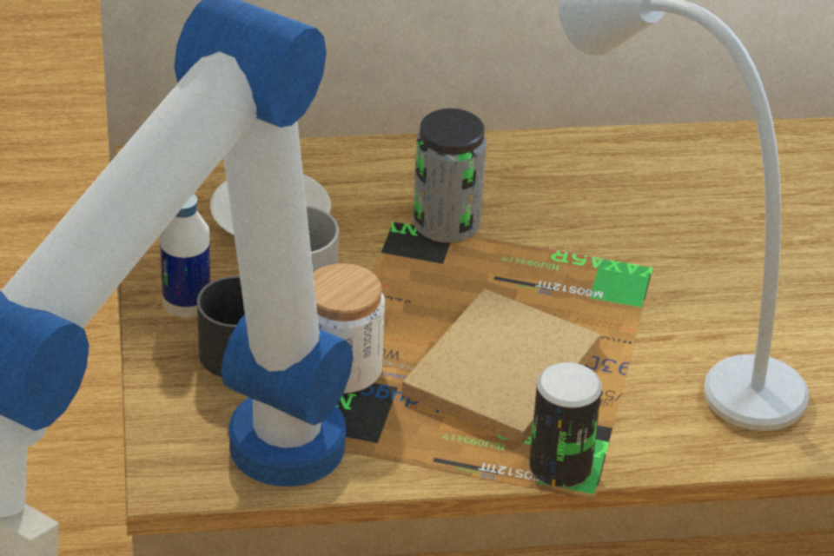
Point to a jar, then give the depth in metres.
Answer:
[449,175], 2.618 metres

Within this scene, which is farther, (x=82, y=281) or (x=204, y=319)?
(x=204, y=319)

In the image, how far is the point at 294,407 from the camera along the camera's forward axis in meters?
2.299

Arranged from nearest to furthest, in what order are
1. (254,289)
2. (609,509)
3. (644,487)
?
(254,289), (644,487), (609,509)

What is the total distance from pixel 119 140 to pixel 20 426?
113.0 cm

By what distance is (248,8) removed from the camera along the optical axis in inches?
79.43

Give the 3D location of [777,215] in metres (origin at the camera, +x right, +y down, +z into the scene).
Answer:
(0.368, -0.064, 2.351)

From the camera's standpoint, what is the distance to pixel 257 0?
9.302ft

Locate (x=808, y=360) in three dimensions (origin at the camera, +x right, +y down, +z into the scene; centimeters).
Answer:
(43.4, 9.1, 255.5)

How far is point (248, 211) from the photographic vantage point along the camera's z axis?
213.0 centimetres

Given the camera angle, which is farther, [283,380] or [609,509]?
[609,509]

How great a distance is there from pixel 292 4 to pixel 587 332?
1.983ft

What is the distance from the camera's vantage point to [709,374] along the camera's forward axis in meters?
2.506

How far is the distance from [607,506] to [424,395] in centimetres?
23.0

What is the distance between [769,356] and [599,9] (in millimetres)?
413

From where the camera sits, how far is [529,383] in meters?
2.477

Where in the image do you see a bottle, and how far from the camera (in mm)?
[184, 261], 2518 mm

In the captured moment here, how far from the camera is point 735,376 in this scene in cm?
250.2

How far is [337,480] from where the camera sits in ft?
7.815
